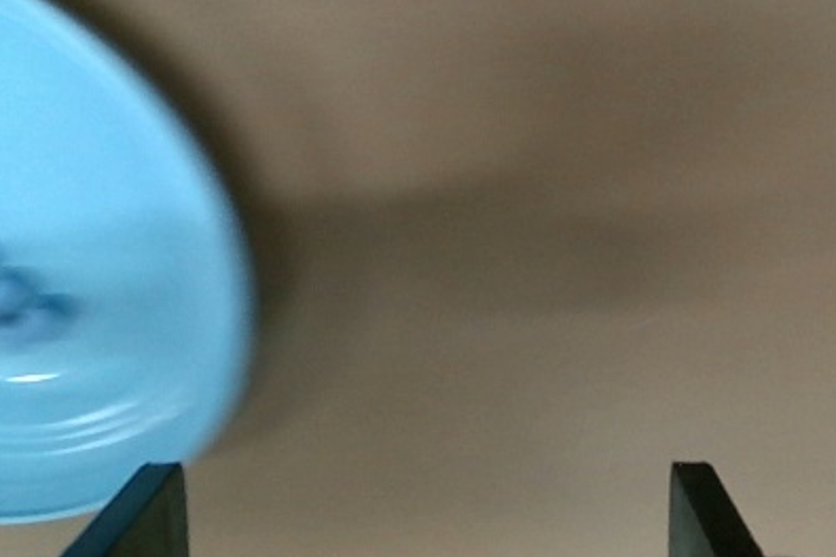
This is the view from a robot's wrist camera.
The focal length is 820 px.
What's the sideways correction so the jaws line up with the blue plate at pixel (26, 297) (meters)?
0.13 left
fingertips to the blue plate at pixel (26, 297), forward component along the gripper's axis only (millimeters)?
88
